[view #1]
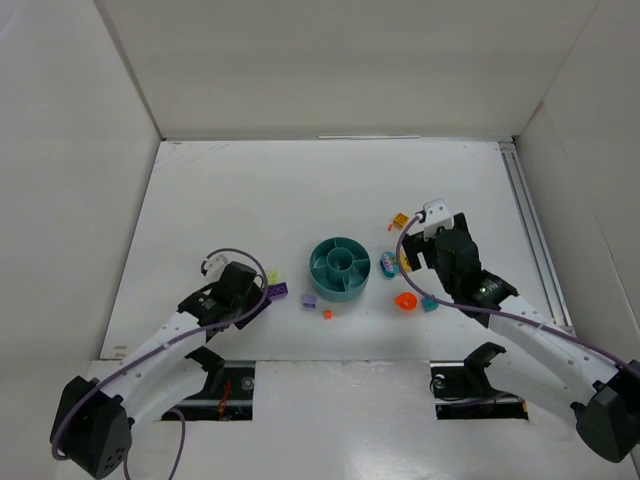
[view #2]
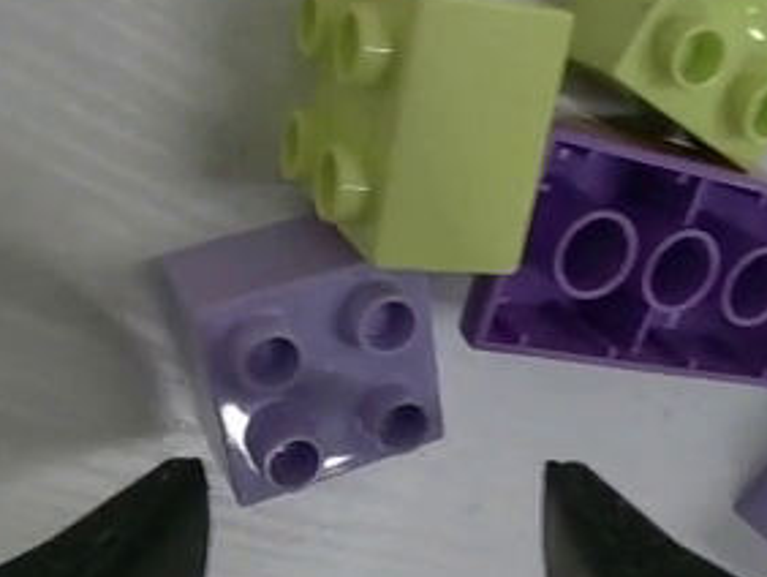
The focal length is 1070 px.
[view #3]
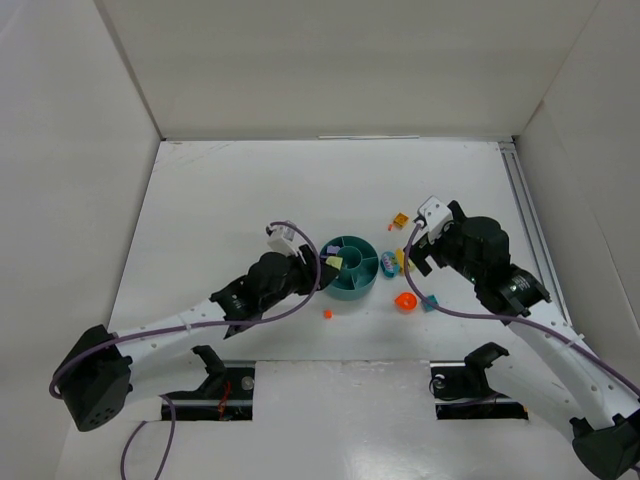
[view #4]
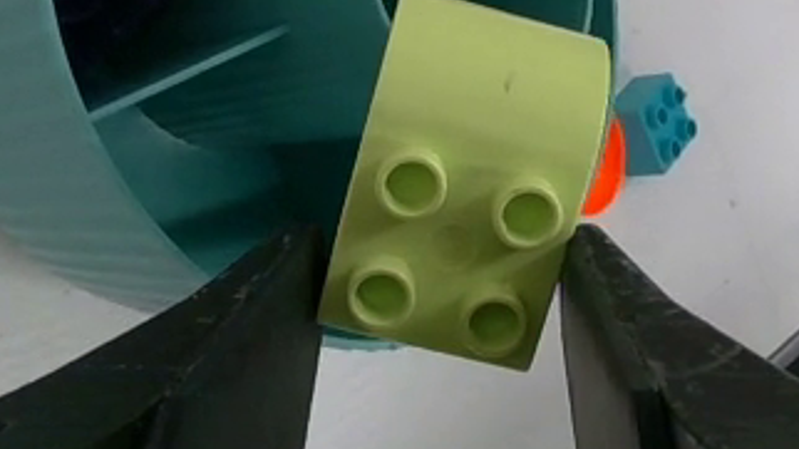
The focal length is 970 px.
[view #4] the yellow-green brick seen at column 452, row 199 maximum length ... 1.9 inches
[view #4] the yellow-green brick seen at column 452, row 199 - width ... 1.2 inches
